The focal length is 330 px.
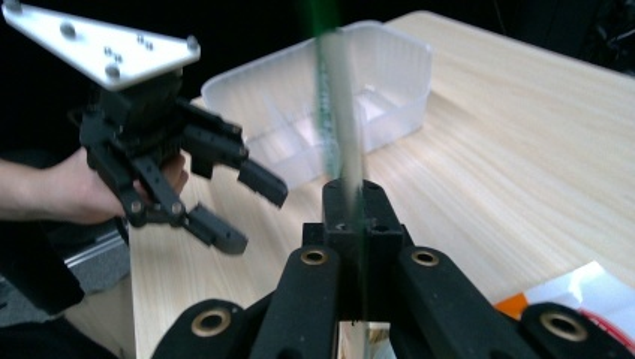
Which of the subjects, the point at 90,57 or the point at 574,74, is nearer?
the point at 90,57

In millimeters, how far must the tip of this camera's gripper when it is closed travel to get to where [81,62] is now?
171

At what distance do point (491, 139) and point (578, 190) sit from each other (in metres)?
0.10

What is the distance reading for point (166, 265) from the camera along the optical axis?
32.0 centimetres

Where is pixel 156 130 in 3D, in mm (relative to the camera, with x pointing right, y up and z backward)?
(-112, 34, -227)

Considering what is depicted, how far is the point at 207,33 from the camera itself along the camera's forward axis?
87.4cm

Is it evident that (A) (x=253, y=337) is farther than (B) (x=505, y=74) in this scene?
No

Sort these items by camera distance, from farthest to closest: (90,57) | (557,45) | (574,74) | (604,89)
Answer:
(557,45) > (574,74) > (604,89) > (90,57)

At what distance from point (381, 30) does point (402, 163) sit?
17.9 cm

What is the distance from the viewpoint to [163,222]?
0.662 feet

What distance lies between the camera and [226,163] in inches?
9.68

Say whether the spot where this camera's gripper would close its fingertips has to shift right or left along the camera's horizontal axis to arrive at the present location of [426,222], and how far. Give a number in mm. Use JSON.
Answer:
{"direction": "right", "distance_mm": 91}

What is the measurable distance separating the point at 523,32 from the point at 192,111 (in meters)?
1.45

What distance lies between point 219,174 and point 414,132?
0.24 m

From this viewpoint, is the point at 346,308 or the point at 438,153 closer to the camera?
the point at 346,308

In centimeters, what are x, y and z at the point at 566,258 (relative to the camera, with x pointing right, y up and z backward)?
(19.4, -6.1, -25.1)

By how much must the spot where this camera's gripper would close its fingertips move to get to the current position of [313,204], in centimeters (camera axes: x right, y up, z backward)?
(-1.2, -2.0, -22.9)

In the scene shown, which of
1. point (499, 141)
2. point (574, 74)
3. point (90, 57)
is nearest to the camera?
point (90, 57)

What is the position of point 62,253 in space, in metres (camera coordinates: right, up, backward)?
(-0.939, -0.274, -1.190)

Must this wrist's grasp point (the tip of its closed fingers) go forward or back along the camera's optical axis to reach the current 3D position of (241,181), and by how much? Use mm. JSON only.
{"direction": "forward", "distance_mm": 137}

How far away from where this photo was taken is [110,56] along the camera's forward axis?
188mm

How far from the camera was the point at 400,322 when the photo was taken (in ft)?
0.24

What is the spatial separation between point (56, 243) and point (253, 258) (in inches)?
48.97

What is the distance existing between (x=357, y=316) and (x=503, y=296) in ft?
0.70

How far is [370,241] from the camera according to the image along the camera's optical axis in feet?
0.24

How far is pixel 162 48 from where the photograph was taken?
0.665 feet

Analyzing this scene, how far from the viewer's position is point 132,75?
187 mm
